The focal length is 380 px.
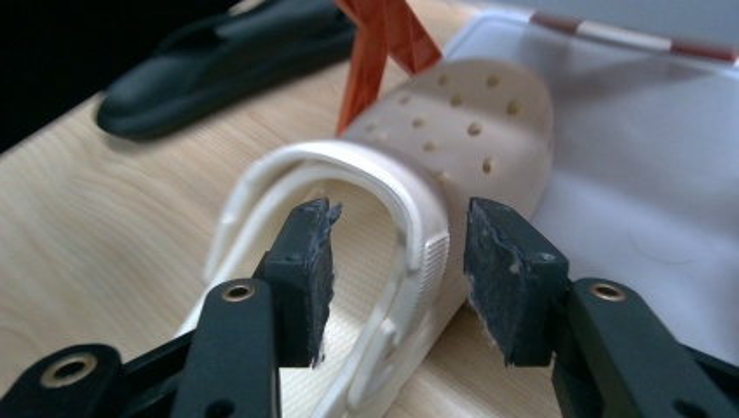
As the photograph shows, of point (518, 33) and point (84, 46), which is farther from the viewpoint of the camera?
point (84, 46)

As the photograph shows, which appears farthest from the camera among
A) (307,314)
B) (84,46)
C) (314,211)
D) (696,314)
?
(84,46)

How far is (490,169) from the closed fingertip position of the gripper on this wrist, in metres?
0.082

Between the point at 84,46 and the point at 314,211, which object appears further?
the point at 84,46

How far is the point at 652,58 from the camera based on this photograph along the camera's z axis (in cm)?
27.8

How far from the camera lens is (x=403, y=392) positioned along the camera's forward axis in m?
0.183

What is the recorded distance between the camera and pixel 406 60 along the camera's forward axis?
267 millimetres

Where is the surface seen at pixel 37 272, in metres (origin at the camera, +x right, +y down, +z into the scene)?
(-0.225, 0.044, 0.256)

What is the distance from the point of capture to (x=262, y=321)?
0.203 feet

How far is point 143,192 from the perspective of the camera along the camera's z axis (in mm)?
286

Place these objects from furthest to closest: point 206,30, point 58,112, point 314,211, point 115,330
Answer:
point 58,112 → point 206,30 → point 115,330 → point 314,211

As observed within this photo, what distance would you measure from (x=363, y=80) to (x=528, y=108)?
0.327 feet

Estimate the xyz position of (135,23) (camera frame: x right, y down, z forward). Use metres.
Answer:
(-0.262, -0.208, 0.422)

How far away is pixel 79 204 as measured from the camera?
287 millimetres

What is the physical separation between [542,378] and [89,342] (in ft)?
0.821

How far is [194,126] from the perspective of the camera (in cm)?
32.2

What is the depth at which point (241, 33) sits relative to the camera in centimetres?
30.5

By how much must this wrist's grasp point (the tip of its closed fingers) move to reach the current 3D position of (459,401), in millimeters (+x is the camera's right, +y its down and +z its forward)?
(34, 84, 65)

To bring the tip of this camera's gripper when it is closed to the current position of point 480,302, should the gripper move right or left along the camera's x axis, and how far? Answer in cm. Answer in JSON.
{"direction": "right", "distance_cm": 1.9}

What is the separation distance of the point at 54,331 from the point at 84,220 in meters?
0.085

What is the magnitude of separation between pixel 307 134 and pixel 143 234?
13.7cm

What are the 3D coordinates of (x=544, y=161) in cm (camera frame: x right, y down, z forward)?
(8.6, -2.3, 18.5)

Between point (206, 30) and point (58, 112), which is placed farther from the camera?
point (58, 112)

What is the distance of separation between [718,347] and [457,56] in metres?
0.252

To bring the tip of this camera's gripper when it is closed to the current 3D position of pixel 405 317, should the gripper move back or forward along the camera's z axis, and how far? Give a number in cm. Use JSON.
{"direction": "forward", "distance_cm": 2.2}

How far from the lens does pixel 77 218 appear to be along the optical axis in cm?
27.9
